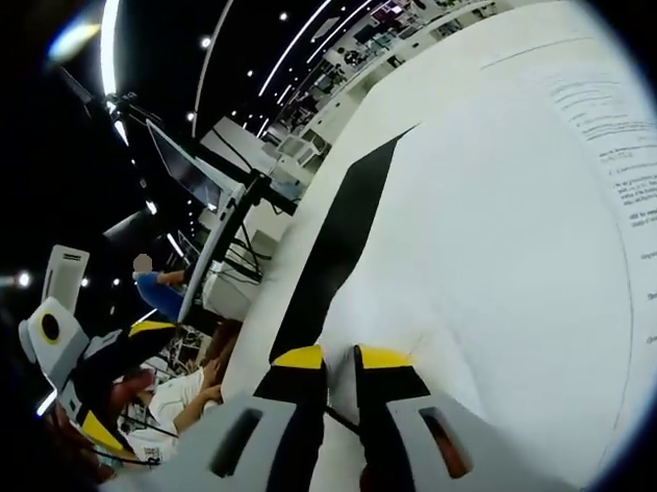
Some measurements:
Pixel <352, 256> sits 20.2 cm from the camera.
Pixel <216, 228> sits 34.1 cm from the camera.
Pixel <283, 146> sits 297.7 cm from the camera.
